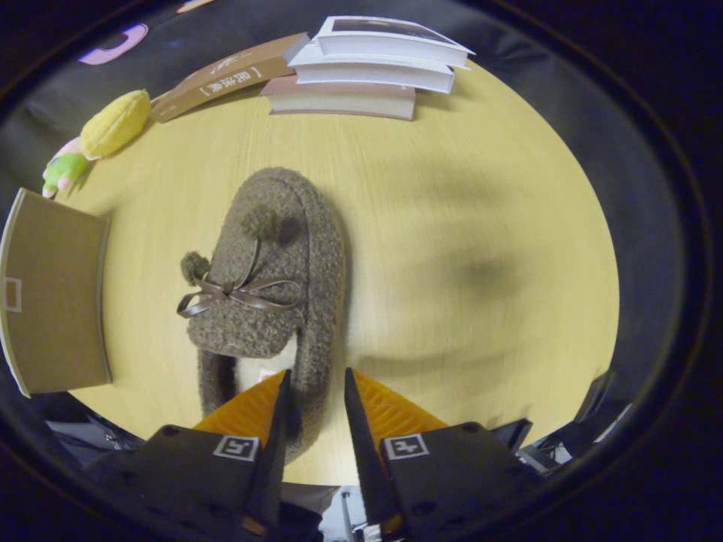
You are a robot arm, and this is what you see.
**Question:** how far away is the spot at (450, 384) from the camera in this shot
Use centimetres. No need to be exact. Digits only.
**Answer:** 17

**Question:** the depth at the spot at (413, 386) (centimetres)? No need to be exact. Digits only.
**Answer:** 17

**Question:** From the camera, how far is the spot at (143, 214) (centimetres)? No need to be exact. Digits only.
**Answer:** 20

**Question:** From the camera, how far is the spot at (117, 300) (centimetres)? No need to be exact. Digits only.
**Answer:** 18

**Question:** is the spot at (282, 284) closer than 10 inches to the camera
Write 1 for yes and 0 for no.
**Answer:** 1

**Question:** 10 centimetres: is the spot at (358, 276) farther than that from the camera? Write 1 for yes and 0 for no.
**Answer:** 1

